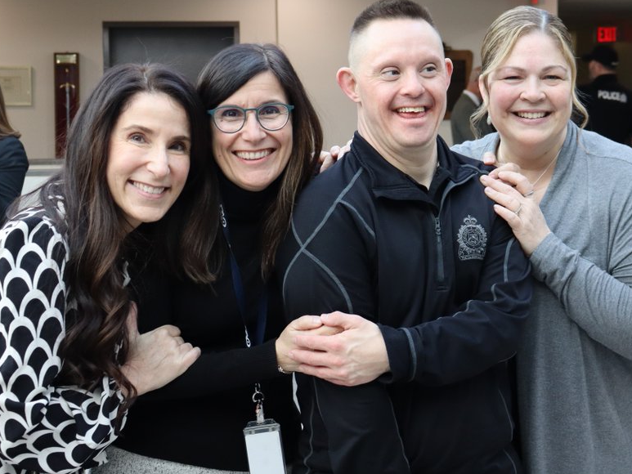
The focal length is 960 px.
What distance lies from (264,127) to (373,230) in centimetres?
31

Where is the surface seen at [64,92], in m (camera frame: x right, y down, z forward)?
(-2.58, -1.49, 9.90)

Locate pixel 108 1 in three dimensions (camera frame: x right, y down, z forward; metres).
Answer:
(-2.14, -2.43, 9.87)

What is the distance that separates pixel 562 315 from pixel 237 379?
641mm

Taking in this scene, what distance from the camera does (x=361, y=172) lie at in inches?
68.4

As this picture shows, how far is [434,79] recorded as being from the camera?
5.60 ft

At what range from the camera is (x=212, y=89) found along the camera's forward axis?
1.85m

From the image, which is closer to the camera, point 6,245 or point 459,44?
point 6,245

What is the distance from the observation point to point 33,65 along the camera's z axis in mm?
9920

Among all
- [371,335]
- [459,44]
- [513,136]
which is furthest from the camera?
[459,44]

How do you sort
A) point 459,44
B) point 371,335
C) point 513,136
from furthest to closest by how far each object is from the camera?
point 459,44 > point 513,136 > point 371,335

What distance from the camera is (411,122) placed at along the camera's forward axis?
1.69 meters

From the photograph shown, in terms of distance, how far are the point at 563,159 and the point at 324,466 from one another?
787 mm

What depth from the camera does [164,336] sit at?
179 cm

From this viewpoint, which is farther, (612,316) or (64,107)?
(64,107)

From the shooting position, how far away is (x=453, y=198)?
1770mm

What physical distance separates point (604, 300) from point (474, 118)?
0.77 meters

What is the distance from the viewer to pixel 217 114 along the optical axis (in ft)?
6.03

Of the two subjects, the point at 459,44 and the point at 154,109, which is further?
the point at 459,44

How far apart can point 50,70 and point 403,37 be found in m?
8.84

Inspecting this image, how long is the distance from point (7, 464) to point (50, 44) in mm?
8829

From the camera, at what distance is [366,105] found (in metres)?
1.74

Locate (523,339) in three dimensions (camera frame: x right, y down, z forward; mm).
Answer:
(408, 202, 1874)
